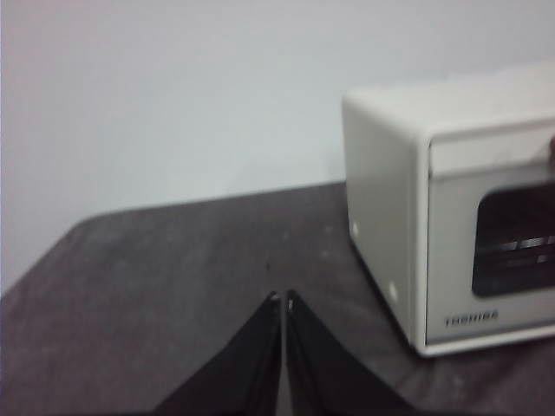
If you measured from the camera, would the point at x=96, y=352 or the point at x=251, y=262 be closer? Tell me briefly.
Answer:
The point at x=96, y=352 is nearer the lens.
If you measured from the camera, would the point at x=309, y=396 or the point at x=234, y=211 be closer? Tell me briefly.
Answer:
The point at x=309, y=396 is nearer the lens.
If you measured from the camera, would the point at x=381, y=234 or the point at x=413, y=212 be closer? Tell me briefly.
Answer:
The point at x=413, y=212 is nearer the lens.
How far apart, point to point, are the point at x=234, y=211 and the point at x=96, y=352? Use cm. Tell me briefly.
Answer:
That's roughly 33.2 cm.
